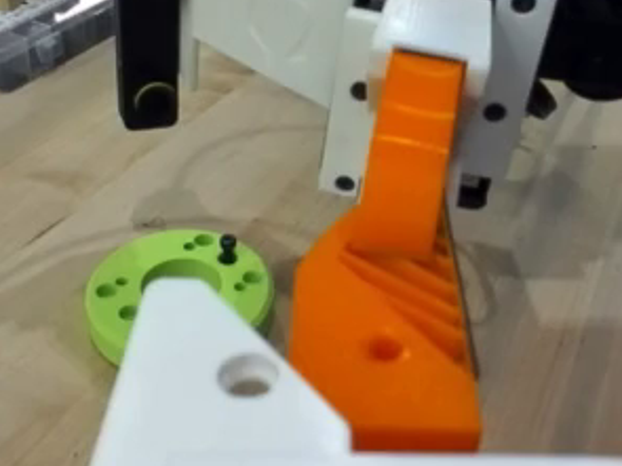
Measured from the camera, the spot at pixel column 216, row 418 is 10.0 cm away.
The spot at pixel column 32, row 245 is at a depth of 41.6 cm.
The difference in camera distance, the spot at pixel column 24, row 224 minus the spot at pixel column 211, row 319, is 31.1 cm.
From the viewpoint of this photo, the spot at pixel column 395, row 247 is 14.8 cm away.
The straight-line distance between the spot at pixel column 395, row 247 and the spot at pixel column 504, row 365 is 24.2 cm.
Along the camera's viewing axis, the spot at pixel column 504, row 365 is 37.0 cm out.
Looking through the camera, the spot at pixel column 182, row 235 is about 39.9 cm away.
